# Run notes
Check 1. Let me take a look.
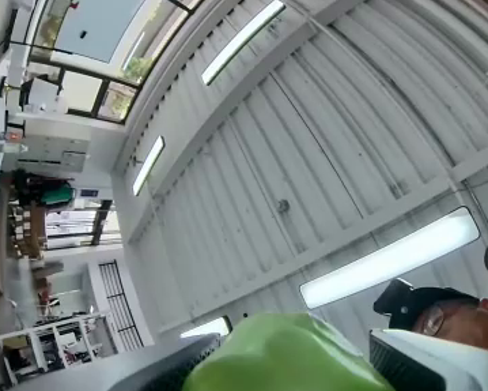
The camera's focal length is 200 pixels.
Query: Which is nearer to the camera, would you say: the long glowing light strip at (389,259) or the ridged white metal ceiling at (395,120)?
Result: the long glowing light strip
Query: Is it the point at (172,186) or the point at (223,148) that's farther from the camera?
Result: the point at (172,186)
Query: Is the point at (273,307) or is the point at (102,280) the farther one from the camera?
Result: the point at (102,280)
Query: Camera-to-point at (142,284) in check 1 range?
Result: 3.97 meters
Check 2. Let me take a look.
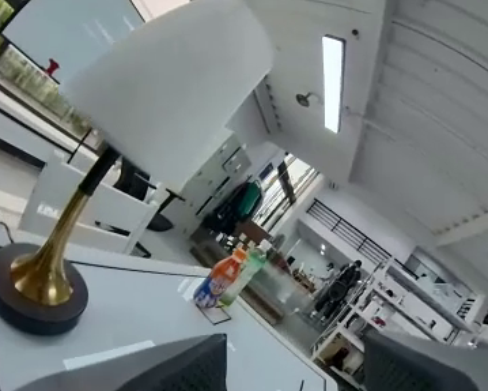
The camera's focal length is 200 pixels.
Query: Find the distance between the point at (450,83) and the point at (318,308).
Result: 3.97 meters
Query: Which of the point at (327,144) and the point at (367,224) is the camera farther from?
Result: the point at (367,224)
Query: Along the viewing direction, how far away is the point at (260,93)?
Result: 3.49 meters
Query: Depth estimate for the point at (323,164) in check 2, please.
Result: 3.71 meters
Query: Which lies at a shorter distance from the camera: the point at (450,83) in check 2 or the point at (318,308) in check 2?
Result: the point at (450,83) in check 2
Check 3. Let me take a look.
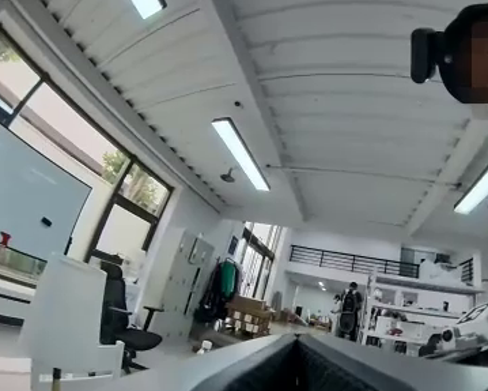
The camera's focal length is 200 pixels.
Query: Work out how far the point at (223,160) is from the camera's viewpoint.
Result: 3.18 meters
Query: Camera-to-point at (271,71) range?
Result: 1.70 meters
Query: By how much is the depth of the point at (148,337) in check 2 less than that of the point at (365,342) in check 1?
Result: 0.95 meters
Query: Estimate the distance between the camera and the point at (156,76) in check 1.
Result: 3.65 meters
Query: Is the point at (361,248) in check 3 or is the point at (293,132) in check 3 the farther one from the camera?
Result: the point at (361,248) in check 3
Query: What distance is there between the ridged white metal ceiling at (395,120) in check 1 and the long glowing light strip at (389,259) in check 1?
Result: 1.08 meters
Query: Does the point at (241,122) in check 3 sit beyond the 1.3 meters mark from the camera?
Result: yep
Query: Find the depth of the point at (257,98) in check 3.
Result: 1.82 meters
